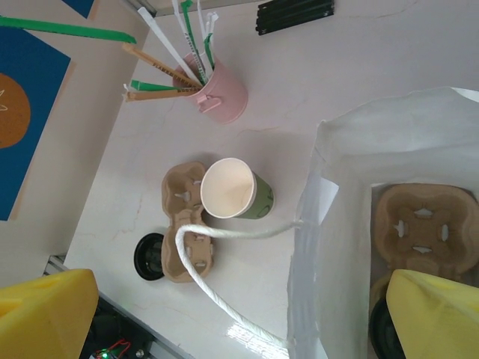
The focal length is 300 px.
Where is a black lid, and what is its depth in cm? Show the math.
Position in the image: (147, 258)
Opposite edges: (148, 234), (148, 280)
Size in the image = 280 − 234 = 46 px
Actual size ≈ 8.6 cm
Distance = focal length × actual size / size in the image = 300 × 8.6 / 46 = 56.1 cm
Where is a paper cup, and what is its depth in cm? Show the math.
Position in the image: (233, 191)
Opposite edges: (200, 187), (271, 189)
Size in the image = √((271 − 200)² + (189 − 187)²) = 71 px
Actual size ≈ 10.9 cm
Distance = focal length × actual size / size in the image = 300 × 10.9 / 71 = 46.1 cm
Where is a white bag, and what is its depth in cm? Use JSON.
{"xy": [416, 137], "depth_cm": 21.4}
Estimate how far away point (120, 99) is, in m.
0.839
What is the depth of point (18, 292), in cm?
7.5
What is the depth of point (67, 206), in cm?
77.4
